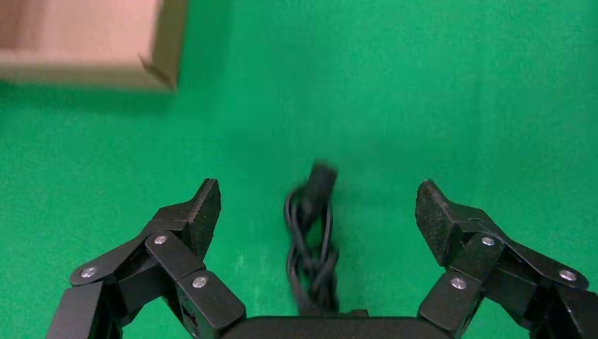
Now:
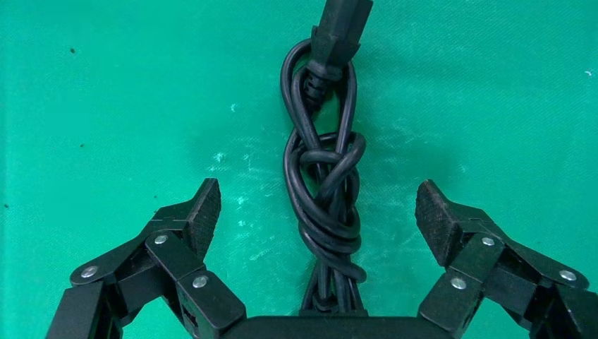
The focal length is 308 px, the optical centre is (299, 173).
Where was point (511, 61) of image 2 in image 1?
hidden
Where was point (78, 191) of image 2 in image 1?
hidden
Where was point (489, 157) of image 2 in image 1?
[426, 254]
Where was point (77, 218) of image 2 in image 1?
hidden
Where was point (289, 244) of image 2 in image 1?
hidden
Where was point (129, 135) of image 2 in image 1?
hidden
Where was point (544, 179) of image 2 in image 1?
hidden
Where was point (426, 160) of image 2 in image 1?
[384, 258]
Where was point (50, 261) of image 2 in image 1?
out of view
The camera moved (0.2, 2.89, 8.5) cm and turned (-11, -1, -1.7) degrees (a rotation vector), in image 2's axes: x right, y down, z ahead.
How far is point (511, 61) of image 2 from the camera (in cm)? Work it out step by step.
In image 1: hidden, so can't triangulate
Estimated depth ≈ 15.6 cm
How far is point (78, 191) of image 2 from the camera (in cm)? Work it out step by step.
In image 1: hidden, so can't triangulate
Estimated depth ≈ 17.8 cm
